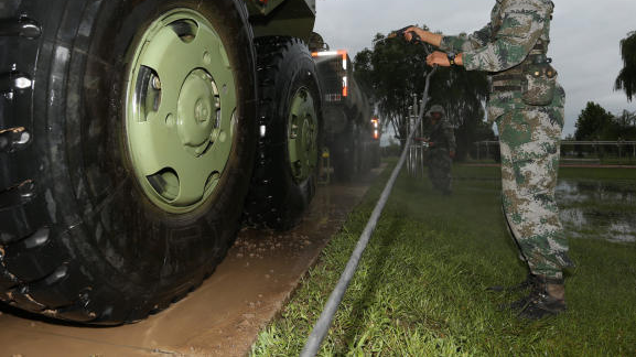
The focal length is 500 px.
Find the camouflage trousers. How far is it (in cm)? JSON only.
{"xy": [534, 186], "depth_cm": 226.1}
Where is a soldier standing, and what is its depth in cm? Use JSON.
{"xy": [519, 110], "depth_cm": 232.1}
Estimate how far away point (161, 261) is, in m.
1.419
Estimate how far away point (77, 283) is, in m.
1.227
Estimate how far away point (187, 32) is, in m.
1.601
